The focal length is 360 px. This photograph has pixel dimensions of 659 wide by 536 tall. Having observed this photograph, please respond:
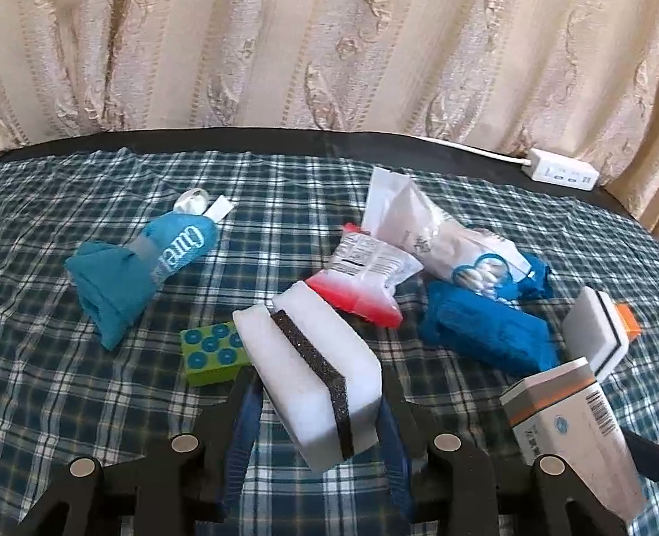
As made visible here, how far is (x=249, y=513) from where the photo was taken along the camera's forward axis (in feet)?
0.415

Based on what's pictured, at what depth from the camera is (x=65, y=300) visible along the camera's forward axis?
19.4cm

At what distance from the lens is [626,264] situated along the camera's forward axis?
346 millimetres

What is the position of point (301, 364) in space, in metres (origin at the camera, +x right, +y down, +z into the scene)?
(-0.007, 0.026, 0.095)

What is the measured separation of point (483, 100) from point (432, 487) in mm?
504

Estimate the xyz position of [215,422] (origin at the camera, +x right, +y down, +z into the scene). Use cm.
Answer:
(-2.8, 3.8, 8.0)

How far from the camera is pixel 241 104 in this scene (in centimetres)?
40.8

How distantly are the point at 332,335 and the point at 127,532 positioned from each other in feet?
0.475

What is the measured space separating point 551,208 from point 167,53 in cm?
52.4

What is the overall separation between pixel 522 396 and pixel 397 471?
0.109 m

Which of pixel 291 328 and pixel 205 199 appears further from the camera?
pixel 205 199

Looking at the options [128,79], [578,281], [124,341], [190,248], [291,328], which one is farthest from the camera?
[128,79]

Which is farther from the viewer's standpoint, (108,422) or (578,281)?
(578,281)

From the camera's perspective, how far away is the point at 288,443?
156 millimetres

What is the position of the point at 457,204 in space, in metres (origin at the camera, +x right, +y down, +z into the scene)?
(0.138, -0.069, 0.365)

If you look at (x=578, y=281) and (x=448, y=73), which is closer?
(x=578, y=281)

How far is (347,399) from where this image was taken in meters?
0.091

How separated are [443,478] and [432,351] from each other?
15.0 centimetres

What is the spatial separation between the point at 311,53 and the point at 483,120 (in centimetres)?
26.3

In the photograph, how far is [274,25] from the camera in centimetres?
34.0

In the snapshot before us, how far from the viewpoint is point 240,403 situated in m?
0.088

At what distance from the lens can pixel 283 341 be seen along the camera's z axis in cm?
10.3

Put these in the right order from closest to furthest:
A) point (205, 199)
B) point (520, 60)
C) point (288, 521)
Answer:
1. point (288, 521)
2. point (205, 199)
3. point (520, 60)
